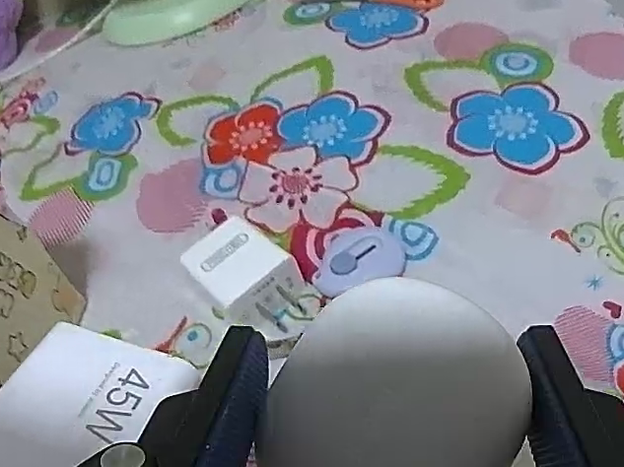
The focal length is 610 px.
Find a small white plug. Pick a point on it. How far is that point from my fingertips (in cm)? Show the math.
Where the fingertips would meet: pixel (395, 355), depth ≈ 12.9 cm
Small white plug: pixel (248, 267), depth ≈ 26.4 cm
Forward = object depth - fingertip depth = 26.4 - 12.9 = 13.5 cm
Right of the fingertips ≈ -6.4 cm
Down from the fingertips ≈ -0.1 cm
Distance = √(forward² + right² + down²) = √(13.5² + (-6.4)² + (-0.1)²) = 14.9 cm
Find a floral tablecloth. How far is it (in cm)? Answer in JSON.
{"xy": [495, 124], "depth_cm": 34.9}
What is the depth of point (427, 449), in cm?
9.4
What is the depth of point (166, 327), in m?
0.275
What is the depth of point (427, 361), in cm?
9.9
